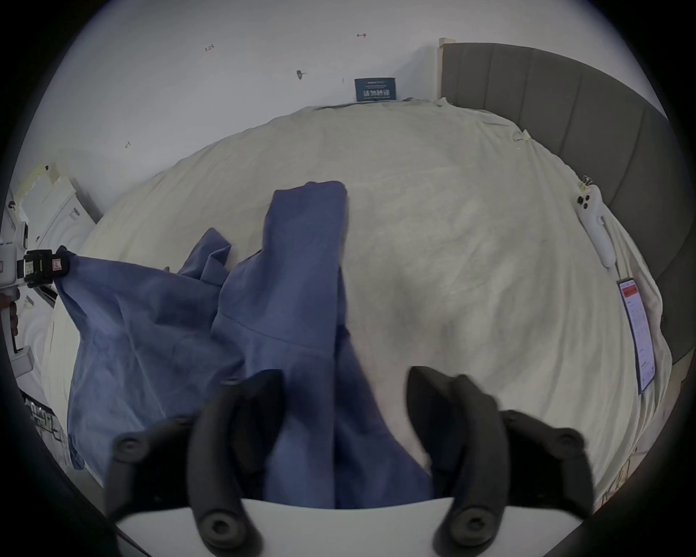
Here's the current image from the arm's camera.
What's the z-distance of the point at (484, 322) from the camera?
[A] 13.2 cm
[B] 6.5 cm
A
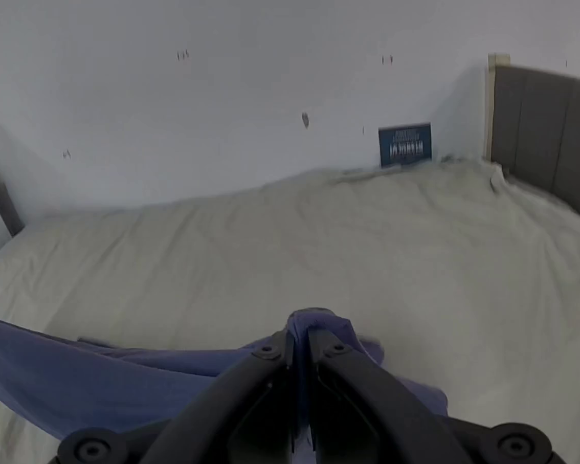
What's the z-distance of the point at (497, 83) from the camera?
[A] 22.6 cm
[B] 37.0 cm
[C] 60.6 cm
C
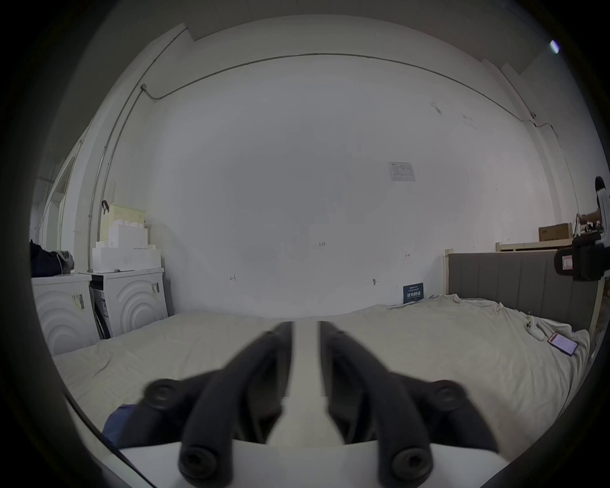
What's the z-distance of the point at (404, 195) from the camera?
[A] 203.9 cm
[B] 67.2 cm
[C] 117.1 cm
C
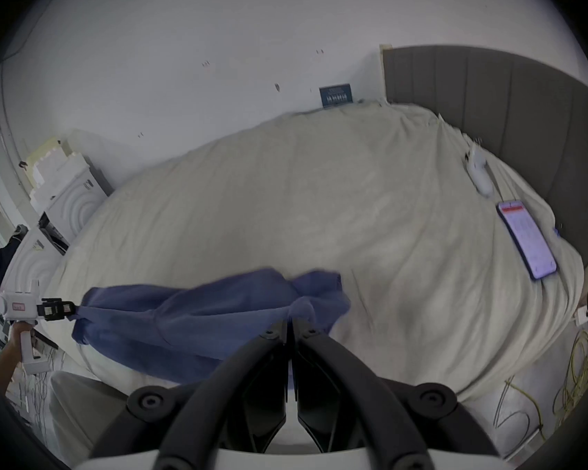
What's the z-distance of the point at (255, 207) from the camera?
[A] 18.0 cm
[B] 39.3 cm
B
